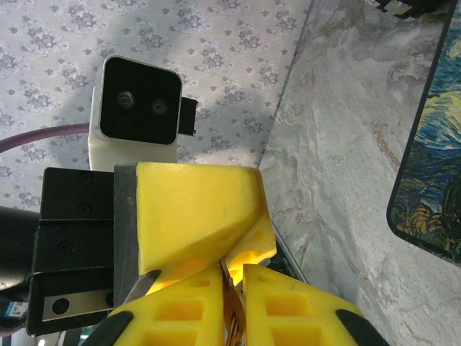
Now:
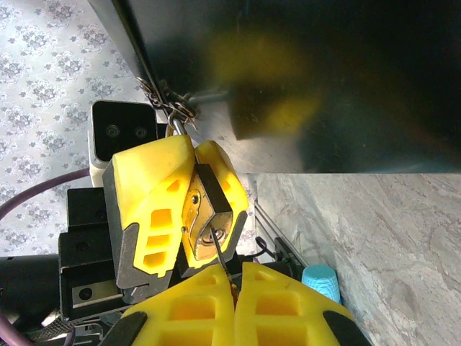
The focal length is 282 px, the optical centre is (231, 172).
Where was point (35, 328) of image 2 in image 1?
out of view
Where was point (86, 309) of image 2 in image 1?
moved
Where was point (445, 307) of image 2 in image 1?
out of view
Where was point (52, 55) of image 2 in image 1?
out of view
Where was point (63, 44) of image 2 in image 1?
out of view
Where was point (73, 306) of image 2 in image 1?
moved
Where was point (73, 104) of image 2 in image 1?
[81, 0]
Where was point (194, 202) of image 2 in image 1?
moved
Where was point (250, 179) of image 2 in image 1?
[252, 158]
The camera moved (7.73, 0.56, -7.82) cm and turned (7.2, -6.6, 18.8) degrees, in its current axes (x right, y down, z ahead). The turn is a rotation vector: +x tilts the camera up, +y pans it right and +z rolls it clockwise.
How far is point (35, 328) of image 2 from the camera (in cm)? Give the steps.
Match in image 1: out of view, so can't triangulate
Depth by eye: about 18.1 cm
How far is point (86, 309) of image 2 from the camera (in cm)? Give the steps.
Match in image 1: it moved, so can't triangulate
Depth by eye: about 13.5 cm
